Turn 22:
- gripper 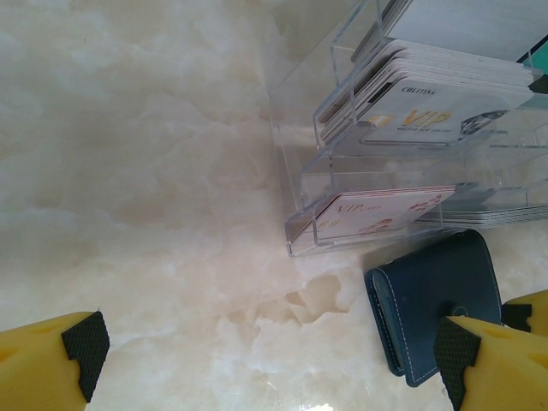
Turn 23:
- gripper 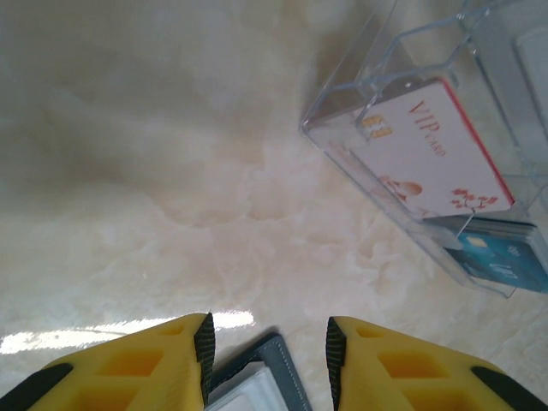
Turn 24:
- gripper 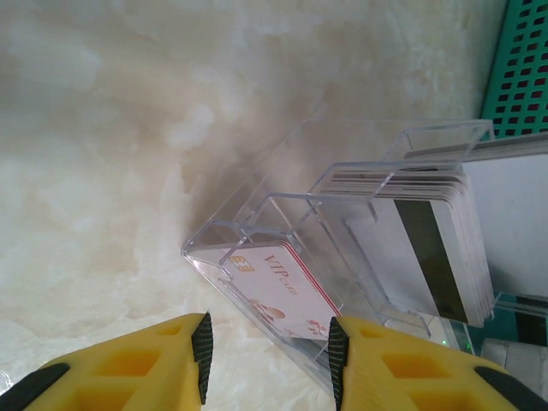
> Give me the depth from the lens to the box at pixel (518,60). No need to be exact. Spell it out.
Three hundred millimetres.
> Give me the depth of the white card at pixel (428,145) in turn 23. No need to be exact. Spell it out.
One hundred thirty-one millimetres.
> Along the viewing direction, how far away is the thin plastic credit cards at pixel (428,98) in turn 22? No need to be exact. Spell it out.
One hundred forty-one millimetres.
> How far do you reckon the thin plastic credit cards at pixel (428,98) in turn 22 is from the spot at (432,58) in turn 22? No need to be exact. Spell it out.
Seventeen millimetres.
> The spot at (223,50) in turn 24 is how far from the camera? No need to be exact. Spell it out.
One hundred fifty-six millimetres.
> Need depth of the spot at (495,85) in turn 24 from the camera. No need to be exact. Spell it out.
Three hundred sixteen millimetres.
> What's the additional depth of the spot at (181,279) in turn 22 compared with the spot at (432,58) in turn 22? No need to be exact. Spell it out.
Forty-six millimetres.
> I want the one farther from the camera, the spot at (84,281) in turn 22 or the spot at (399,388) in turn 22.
The spot at (399,388) in turn 22.
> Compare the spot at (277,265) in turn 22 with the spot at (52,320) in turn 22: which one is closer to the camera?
The spot at (52,320) in turn 22.
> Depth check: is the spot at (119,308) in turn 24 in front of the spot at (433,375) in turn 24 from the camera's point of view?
No.
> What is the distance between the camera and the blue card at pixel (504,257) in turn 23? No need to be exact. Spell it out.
One hundred ninety-one millimetres.
